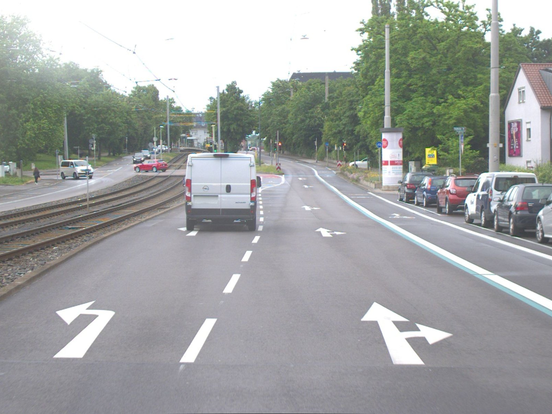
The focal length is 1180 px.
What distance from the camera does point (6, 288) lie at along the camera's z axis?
15.5 metres

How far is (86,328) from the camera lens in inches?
474

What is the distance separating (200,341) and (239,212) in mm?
21521

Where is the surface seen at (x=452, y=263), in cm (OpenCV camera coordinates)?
(324, 103, 2173)

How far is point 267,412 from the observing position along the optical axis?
7.98 metres

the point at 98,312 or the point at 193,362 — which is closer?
the point at 193,362

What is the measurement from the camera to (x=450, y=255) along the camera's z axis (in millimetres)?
23892

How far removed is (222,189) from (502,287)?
1647cm

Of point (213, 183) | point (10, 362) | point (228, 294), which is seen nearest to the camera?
point (10, 362)

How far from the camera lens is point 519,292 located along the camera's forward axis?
16.5 metres

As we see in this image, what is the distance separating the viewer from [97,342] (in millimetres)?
11127

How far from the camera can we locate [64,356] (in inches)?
398

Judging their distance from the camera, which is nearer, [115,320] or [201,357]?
[201,357]

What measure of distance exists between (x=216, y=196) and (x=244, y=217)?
98cm

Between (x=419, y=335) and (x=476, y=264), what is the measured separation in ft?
33.6

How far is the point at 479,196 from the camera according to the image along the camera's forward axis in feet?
132

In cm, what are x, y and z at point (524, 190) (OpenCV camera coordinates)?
(667, -43, 3178)

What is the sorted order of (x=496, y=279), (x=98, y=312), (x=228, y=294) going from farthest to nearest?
1. (x=496, y=279)
2. (x=228, y=294)
3. (x=98, y=312)

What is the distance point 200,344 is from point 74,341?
4.00 ft

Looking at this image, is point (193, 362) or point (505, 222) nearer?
point (193, 362)

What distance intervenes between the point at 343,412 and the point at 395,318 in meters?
5.27

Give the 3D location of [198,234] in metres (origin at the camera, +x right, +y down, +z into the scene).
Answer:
(-2.05, 0.73, 31.39)

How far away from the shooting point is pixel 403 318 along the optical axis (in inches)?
520
